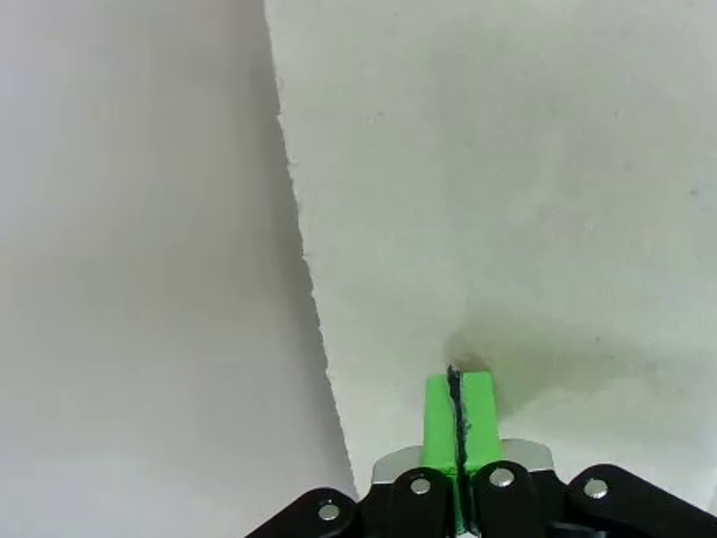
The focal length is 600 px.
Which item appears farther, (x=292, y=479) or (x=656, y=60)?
(x=292, y=479)

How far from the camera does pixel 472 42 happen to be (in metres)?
0.110

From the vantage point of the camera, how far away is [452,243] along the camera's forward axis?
0.132m

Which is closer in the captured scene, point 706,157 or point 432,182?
point 706,157

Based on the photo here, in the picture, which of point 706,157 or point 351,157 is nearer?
point 706,157

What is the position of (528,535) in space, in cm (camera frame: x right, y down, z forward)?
(2.6, 4.3, 8.6)

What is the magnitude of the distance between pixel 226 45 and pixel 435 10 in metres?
0.101

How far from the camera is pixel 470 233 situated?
129mm

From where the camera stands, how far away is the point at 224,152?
0.205 m

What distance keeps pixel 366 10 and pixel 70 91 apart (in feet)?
0.446

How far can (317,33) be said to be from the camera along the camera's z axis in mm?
119

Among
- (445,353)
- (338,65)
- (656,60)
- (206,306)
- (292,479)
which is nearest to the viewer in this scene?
(656,60)

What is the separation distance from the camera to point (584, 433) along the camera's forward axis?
14.4 cm

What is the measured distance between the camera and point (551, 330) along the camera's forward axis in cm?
13.4

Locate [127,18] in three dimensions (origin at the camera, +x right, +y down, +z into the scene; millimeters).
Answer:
(-81, -84, 182)

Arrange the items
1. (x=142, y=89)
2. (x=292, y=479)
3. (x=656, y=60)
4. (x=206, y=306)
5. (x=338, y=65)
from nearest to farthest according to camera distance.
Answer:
(x=656, y=60) < (x=338, y=65) < (x=142, y=89) < (x=206, y=306) < (x=292, y=479)

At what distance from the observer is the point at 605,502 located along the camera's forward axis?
3.68 inches

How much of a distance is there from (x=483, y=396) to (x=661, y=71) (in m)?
0.081

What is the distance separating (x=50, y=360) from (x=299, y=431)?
0.122m

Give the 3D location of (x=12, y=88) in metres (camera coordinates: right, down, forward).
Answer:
(-0.133, -0.066, 0.195)

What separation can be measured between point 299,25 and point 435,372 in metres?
0.090

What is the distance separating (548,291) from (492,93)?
0.046 meters

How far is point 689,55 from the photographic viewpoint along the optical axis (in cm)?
9.5
